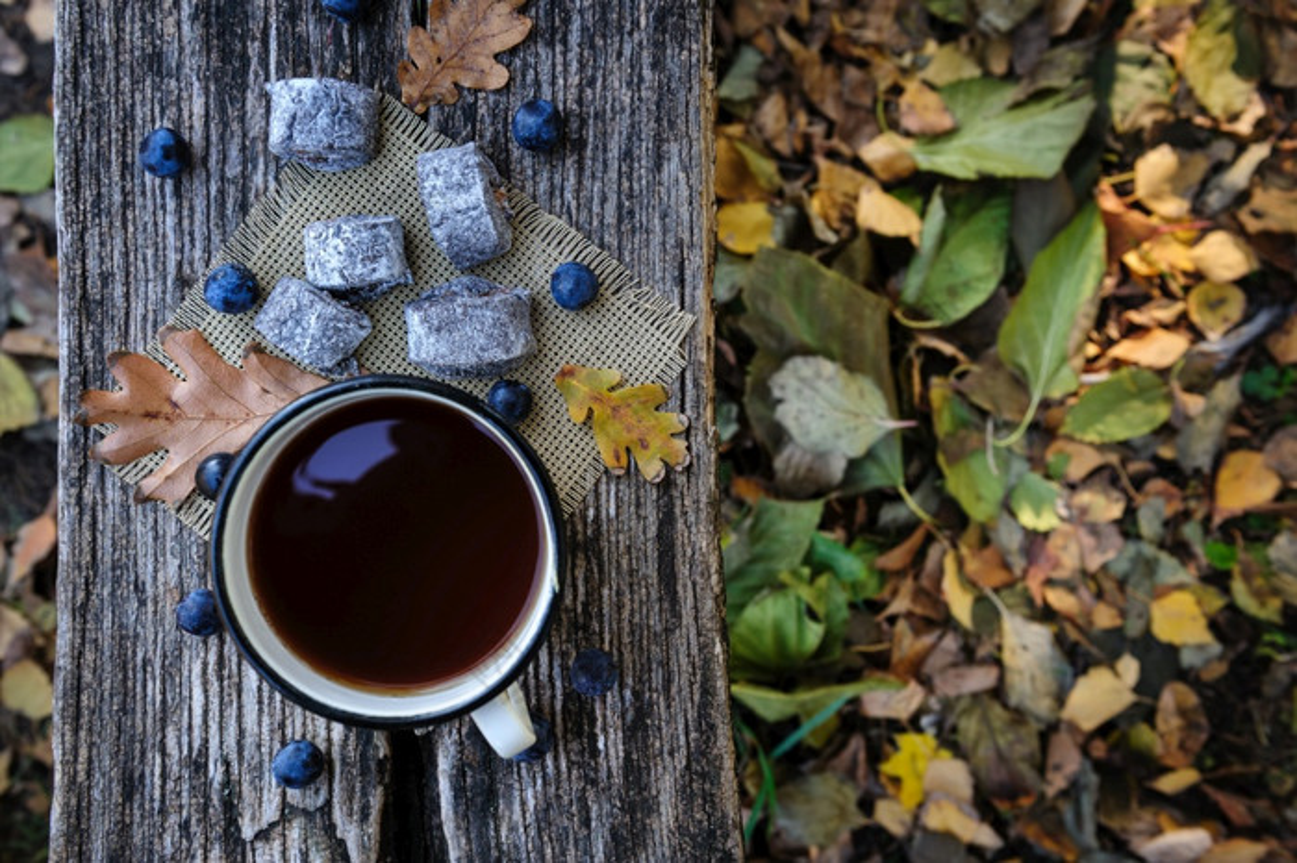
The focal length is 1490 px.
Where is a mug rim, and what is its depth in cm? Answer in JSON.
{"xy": [338, 393], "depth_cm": 36.3}
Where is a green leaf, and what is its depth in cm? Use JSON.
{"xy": [1055, 310], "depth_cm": 55.2}
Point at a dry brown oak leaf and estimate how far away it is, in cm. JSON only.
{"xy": [188, 408], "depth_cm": 40.7}
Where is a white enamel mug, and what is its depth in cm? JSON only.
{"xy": [334, 693], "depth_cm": 37.6}
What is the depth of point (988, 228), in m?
0.576
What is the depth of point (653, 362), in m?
0.414
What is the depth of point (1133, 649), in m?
0.593
